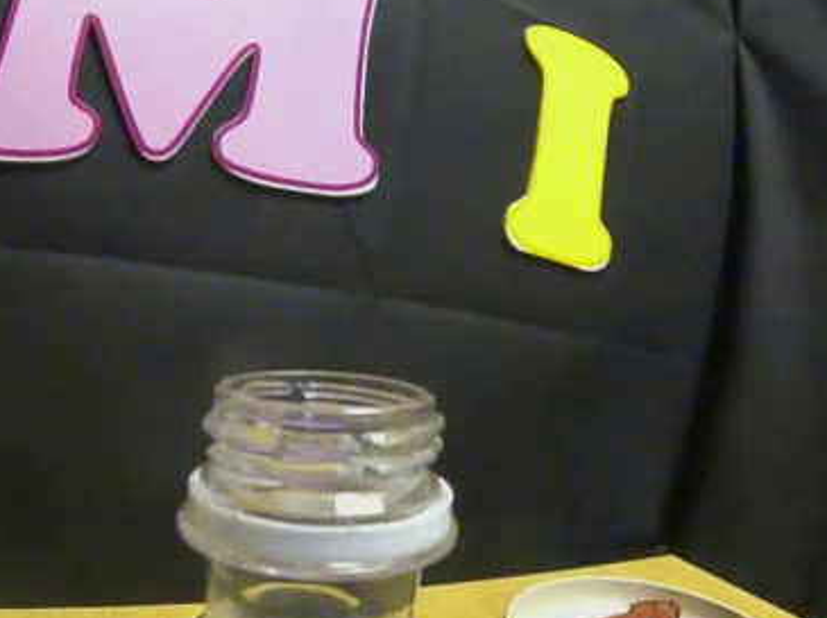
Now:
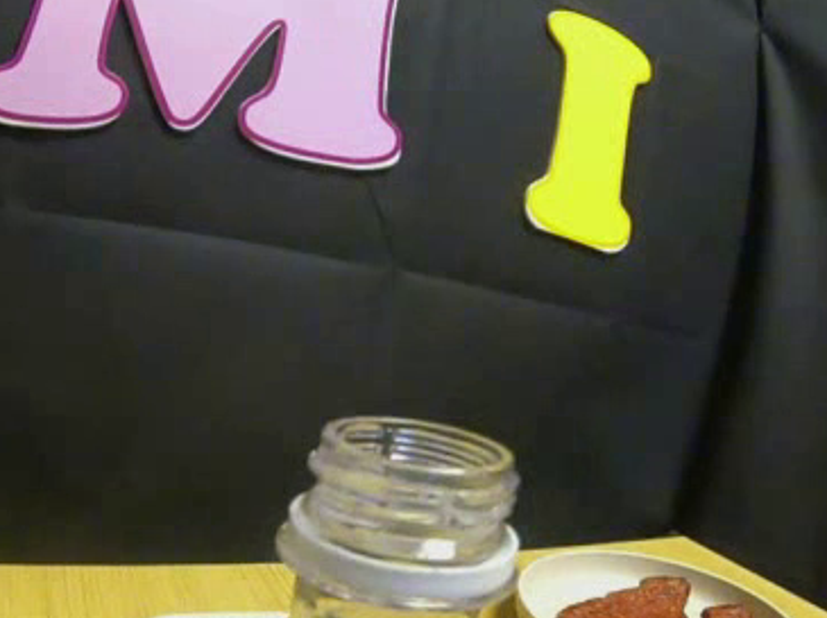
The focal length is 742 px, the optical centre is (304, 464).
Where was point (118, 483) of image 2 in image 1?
[101, 519]
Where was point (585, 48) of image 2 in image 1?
[562, 63]
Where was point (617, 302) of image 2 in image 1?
[598, 321]
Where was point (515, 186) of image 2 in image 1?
[494, 207]
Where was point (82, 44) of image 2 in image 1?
[53, 72]
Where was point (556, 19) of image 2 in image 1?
[532, 34]
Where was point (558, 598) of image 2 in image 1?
out of view
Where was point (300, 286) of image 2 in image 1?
[278, 316]
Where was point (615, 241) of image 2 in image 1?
[595, 259]
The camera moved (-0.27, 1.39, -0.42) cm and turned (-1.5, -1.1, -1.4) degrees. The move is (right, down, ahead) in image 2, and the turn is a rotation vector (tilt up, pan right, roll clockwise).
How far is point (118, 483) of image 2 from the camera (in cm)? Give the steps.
Same point in image 1: (101, 519)
Lens distortion: too large to triangulate
Depth by eye ~ 54.9 cm
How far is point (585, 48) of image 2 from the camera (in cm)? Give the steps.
Same point in image 1: (562, 63)
Lens distortion: too large to triangulate
Depth by eye ~ 63.4 cm
